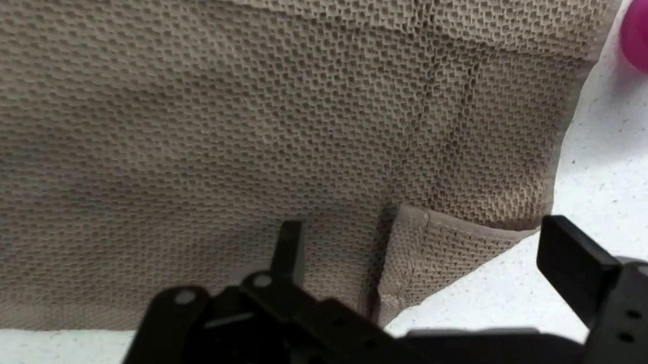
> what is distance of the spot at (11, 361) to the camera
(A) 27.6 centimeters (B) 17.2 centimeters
A
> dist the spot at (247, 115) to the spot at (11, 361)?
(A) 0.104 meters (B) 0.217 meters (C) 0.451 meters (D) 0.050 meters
B
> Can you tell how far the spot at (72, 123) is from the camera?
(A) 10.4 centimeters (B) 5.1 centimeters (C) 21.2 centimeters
C
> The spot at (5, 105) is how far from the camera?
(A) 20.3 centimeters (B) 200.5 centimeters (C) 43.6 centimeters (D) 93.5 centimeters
A
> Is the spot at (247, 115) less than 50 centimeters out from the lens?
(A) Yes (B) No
A
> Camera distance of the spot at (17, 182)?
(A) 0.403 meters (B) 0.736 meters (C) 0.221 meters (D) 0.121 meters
C
